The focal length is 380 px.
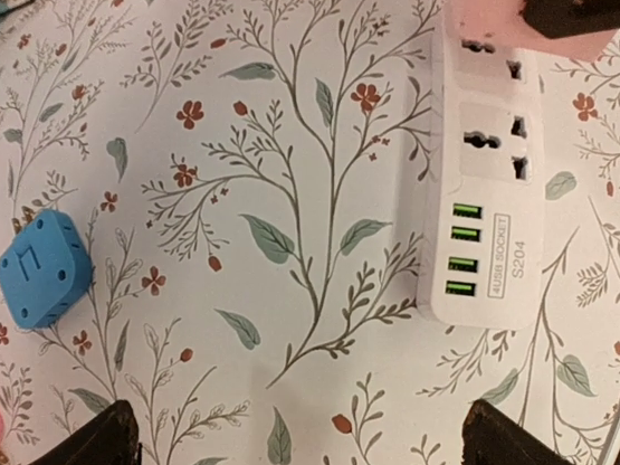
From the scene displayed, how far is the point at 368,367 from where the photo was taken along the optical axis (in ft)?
0.558

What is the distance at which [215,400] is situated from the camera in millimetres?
175

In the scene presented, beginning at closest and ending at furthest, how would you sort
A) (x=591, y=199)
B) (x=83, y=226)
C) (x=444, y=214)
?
(x=444, y=214) → (x=591, y=199) → (x=83, y=226)

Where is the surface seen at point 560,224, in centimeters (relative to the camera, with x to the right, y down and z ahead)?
(12.9, -0.4, 16.8)

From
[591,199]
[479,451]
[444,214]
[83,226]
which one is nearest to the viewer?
[479,451]

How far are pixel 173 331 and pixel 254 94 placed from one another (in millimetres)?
132

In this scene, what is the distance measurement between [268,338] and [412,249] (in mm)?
80

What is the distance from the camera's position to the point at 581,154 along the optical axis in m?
0.171

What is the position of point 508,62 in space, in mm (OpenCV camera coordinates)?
(95, -81, 153)

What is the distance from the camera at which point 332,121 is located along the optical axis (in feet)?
0.618

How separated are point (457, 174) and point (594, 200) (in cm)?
9.7

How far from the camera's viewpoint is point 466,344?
0.166 metres

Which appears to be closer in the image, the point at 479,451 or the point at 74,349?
the point at 479,451

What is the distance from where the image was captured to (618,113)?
0.171 m

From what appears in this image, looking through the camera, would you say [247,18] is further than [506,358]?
Yes

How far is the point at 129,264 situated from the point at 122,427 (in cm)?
12.3

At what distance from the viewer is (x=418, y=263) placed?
0.571ft

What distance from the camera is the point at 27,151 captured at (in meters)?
0.211

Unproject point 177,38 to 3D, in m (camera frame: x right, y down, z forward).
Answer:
(-0.082, -0.121, 0.207)

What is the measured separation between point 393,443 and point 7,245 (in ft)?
0.875

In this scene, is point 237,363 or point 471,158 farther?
point 237,363

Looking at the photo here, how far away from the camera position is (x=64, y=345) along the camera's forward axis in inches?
7.41

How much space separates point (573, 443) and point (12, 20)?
52.4 centimetres
